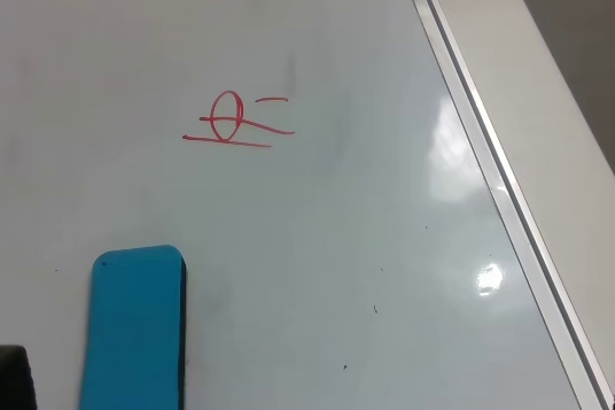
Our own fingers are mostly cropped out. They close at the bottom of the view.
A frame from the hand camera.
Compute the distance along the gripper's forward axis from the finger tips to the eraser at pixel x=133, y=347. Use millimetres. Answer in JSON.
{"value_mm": 224}
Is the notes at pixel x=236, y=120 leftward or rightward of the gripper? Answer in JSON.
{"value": "left"}
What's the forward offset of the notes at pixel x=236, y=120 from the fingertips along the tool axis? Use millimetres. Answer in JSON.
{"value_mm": 382}
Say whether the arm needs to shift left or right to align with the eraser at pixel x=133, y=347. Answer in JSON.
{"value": "left"}
